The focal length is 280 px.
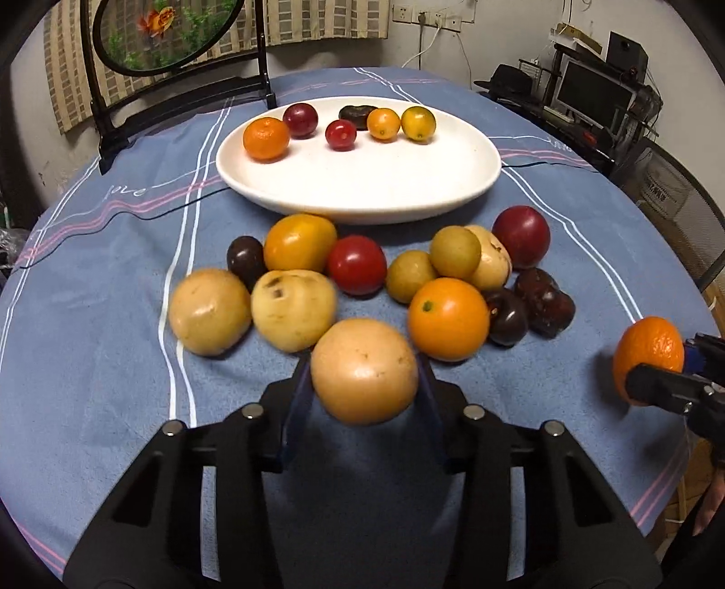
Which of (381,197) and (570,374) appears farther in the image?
(381,197)

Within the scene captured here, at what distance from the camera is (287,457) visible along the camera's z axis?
0.068m

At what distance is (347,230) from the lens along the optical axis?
17.7cm

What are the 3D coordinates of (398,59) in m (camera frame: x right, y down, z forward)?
(0.157, -0.982, 0.895)

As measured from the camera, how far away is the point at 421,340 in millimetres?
115

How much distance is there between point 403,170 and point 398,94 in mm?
275

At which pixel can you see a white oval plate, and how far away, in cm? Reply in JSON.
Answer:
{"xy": [362, 181], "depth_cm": 21.5}

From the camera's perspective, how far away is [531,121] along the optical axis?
0.822 metres

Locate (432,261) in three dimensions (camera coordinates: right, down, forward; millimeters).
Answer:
(34, -13, 130)

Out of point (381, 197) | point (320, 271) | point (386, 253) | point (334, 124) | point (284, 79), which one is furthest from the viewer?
point (284, 79)

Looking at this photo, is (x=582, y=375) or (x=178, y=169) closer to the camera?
(x=582, y=375)

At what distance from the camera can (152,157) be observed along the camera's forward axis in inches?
11.03

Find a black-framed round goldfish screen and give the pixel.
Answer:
(172, 36)

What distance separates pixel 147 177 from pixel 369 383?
1.152 ft

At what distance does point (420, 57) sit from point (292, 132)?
3.615ft

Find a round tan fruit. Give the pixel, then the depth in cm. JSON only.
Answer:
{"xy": [363, 371], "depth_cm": 9.5}

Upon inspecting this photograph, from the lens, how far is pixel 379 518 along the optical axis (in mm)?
82

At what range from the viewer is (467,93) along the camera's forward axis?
424 millimetres

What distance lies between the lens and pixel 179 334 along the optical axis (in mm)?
112

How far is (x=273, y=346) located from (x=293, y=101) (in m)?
0.437
